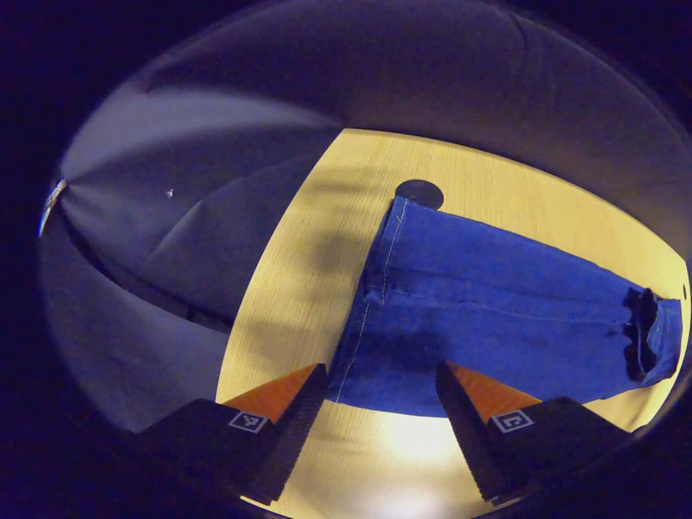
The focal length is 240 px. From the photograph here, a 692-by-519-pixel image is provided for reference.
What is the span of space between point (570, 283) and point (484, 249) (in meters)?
0.118

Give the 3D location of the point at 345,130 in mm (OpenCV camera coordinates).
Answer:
(-9, -218, 294)

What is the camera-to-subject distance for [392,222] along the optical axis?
0.217 m

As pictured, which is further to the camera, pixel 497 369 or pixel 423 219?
pixel 423 219

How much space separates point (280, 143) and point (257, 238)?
0.197 metres

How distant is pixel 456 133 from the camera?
22.5cm

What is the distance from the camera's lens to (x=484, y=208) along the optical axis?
0.216 meters

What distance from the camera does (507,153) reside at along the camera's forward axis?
218 mm

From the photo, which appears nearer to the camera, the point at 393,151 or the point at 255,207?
the point at 393,151

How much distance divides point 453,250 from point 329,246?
0.115m

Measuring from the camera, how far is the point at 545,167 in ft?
0.670

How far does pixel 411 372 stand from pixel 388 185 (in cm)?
21.4

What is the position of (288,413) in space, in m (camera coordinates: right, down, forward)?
(-0.030, 0.080, 0.082)

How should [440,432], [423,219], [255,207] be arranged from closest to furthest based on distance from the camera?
[440,432]
[423,219]
[255,207]

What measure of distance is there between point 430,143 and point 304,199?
0.609 ft

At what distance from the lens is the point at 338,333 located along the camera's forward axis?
0.589 feet

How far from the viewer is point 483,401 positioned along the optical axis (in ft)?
0.244

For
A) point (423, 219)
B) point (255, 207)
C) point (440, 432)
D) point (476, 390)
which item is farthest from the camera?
point (255, 207)

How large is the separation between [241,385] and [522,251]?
0.304 m

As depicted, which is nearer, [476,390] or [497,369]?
[476,390]

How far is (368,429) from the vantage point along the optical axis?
13.8cm

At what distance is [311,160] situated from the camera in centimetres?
31.9

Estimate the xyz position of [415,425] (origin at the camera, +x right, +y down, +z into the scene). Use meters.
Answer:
(0.049, 0.153, 0.134)
